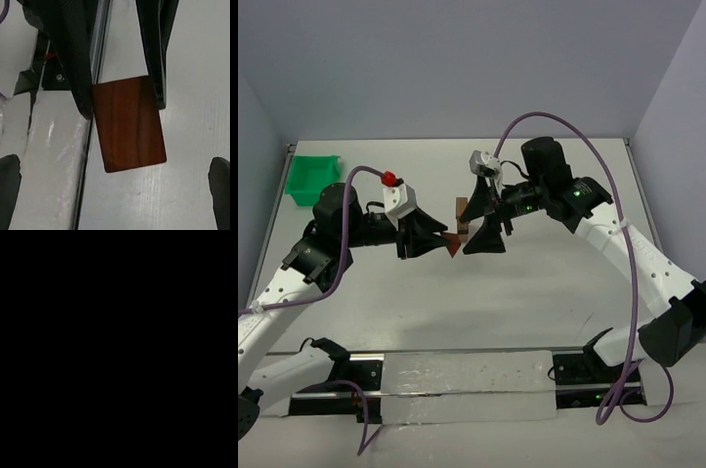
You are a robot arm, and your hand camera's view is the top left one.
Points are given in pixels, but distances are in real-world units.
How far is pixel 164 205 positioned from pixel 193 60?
211mm

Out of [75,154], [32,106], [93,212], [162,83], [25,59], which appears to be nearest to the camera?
[162,83]

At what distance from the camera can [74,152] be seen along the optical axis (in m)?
0.498

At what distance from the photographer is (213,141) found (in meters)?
0.448

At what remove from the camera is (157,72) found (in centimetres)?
14.6

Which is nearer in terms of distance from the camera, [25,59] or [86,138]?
[86,138]

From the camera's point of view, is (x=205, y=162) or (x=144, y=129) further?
(x=205, y=162)

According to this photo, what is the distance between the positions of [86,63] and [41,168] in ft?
1.203

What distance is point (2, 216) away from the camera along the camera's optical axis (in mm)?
131

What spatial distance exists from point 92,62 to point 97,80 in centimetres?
3.0

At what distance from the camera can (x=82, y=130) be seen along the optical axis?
20.01 inches

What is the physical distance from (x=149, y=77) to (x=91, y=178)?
0.337 meters

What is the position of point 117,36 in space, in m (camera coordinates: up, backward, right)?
(0.127, -0.564, 0.005)

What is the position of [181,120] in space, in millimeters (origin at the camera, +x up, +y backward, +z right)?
(-7, -473, 91)

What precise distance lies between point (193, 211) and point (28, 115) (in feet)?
0.955

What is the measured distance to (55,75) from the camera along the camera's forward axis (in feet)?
1.831

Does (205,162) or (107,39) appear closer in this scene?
(205,162)

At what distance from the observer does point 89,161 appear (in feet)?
1.603

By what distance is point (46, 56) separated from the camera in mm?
582

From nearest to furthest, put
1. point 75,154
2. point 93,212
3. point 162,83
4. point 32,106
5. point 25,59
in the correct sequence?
1. point 162,83
2. point 93,212
3. point 75,154
4. point 32,106
5. point 25,59

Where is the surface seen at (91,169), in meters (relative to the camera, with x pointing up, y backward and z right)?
(-0.075, -0.483, -0.033)

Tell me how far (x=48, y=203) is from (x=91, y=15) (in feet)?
1.007

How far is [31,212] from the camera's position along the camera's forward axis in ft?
1.570
